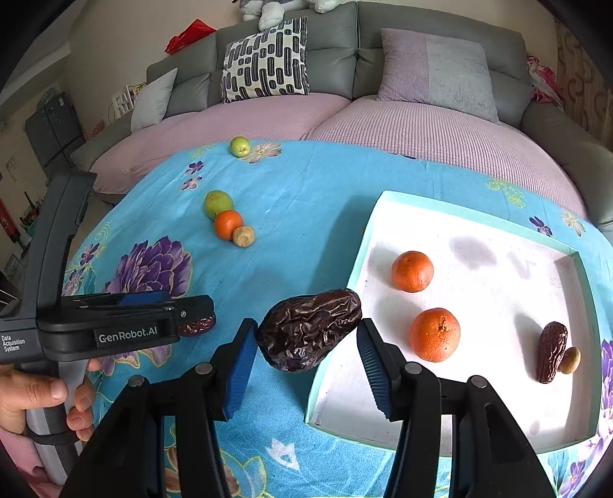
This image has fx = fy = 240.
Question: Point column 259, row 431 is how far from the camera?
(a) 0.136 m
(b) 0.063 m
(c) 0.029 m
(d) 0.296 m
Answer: a

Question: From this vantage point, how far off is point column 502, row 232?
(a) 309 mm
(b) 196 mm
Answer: b

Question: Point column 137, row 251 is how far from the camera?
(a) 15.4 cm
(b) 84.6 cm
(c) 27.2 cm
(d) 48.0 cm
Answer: c

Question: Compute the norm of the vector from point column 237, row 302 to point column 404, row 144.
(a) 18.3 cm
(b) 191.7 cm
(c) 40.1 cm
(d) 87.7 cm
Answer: c

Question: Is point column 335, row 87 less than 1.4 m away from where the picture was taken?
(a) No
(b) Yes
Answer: b

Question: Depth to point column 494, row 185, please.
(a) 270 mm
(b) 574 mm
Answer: a

